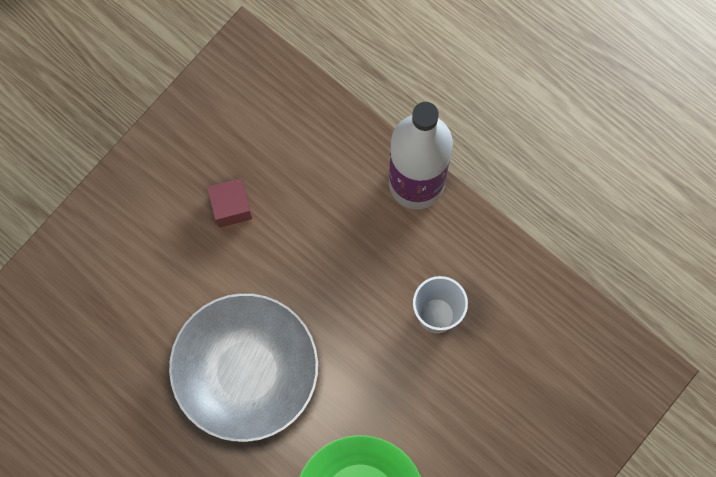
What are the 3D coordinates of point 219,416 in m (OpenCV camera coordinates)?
(-0.180, 0.232, 1.748)

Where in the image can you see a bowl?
(243,367)

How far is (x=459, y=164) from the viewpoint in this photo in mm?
2581

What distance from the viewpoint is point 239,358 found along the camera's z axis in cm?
177.6

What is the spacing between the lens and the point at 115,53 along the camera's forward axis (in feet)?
8.651

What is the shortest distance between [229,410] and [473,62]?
43.75 inches

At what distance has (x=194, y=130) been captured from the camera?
1.851 metres

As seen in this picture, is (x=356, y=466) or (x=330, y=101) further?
(x=330, y=101)

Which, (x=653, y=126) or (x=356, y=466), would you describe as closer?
(x=356, y=466)

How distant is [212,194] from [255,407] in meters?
0.287

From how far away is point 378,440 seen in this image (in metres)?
1.738

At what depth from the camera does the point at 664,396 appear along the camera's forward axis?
1764mm

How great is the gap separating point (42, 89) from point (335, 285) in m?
1.068

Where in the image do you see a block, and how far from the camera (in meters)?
[230,203], 1.779 meters

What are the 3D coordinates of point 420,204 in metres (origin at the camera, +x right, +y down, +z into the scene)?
(0.083, -0.045, 1.797)

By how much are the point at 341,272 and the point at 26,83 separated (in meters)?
1.089

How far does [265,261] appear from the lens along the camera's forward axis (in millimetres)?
1809

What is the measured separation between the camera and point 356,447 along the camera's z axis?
174.0 centimetres

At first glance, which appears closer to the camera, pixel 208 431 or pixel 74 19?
pixel 208 431
